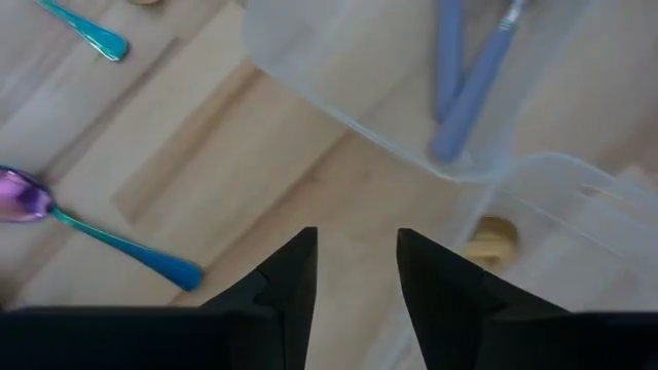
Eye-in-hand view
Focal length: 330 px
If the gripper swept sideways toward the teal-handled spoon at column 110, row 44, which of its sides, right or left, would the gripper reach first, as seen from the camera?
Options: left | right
right

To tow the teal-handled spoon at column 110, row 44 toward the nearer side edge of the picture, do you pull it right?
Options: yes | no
no

